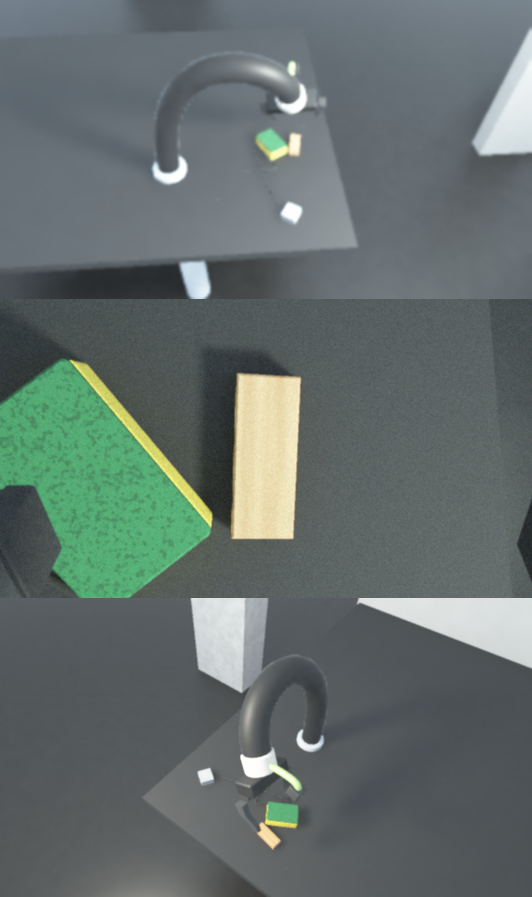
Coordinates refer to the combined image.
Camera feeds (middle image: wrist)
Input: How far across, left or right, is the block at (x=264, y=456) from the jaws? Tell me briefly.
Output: Roughly 0.6 in to the left for the block at (x=264, y=456).
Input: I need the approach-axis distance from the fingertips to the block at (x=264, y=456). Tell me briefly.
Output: 3.7 in.
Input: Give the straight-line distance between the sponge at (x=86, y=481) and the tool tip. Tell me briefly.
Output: approx 4.6 in
